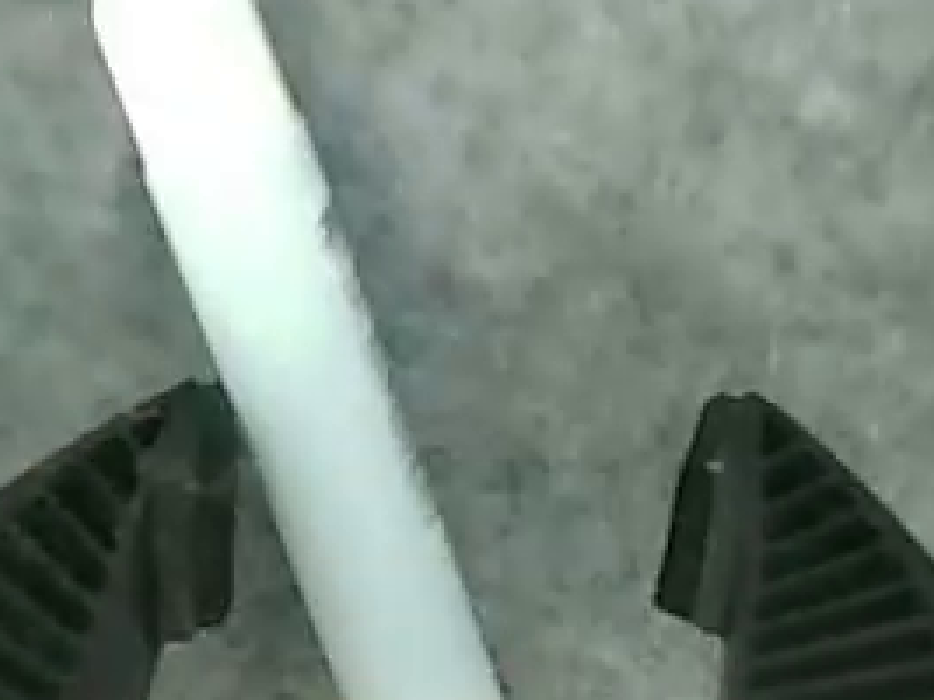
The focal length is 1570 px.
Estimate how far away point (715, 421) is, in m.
0.121
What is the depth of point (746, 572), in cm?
10.7
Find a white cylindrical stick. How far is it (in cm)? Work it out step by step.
Pixel: (218, 134)
Opposite edges: (273, 514), (415, 465)
Apparent span = √((415 − 273)² + (514 − 465)²) = 150 px
Actual span ≈ 1.1 cm
Distance = focal length × actual span / apparent span = 1570 × 1.1 / 150 = 11.5 cm
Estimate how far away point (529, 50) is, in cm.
11.8
